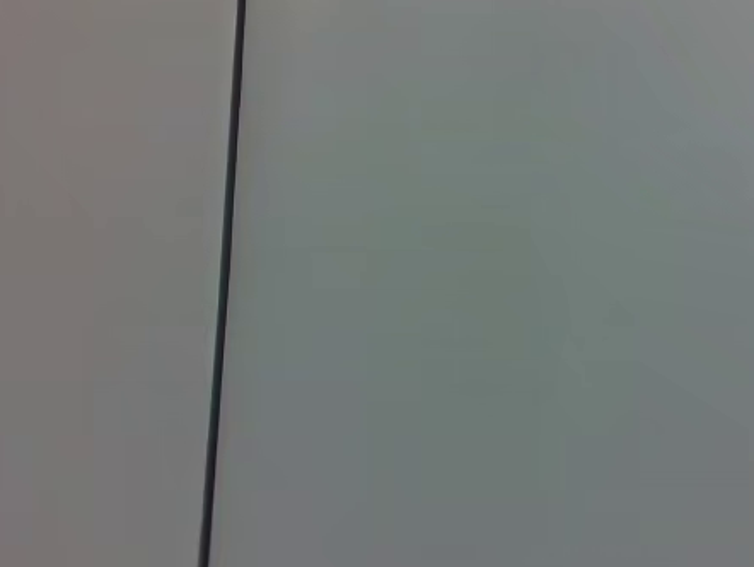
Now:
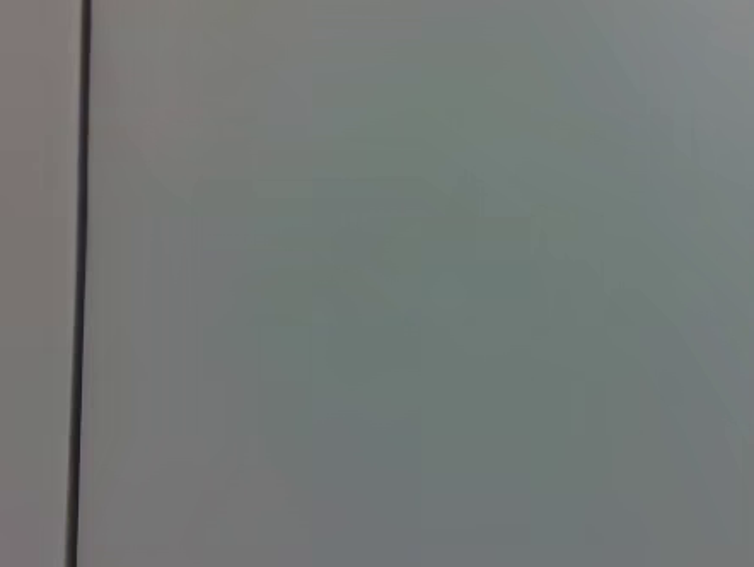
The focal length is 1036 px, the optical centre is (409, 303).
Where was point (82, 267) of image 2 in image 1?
[232, 299]
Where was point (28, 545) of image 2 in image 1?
[169, 560]
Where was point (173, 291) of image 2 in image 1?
[314, 326]
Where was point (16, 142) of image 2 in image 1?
[179, 179]
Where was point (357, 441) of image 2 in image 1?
[481, 483]
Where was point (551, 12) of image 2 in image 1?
[690, 77]
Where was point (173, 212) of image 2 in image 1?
[318, 252]
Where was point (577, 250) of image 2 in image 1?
[706, 310]
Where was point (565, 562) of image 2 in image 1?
out of view
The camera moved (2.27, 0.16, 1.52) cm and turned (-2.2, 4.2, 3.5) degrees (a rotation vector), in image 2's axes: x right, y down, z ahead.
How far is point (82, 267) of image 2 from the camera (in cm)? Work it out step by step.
Match in image 1: (232, 299)
Lens distortion: small
With the camera's turn undone = (232, 299) rotated by (2.2, -4.2, -3.5) degrees = (151, 272)
Shift in x = 151 − 82 = 69 px
Pixels from centre = 151 − 409 = -258 px
Depth = (focal length × move right − pixels from centre × move ahead) / shift = (1036 × 2.27 − (-258) × 1.52) / 69 = (2351.72 − (-392.16)) / 69 = 2743.88 / 69 = 39.8 cm
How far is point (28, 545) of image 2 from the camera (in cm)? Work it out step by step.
Match in image 1: (169, 560)
Lens distortion: small
With the camera's turn undone = (169, 560) rotated by (2.2, -4.2, -3.5) degrees = (105, 539)
Shift in x = 105 − 28 = 77 px
Pixels from centre = 105 − 409 = -304 px
Depth = (focal length × move right − pixels from centre × move ahead) / shift = (1036 × 2.27 − (-304) × 1.52) / 77 = (2351.72 − (-462.08)) / 77 = 2813.8 / 77 = 36.5 cm
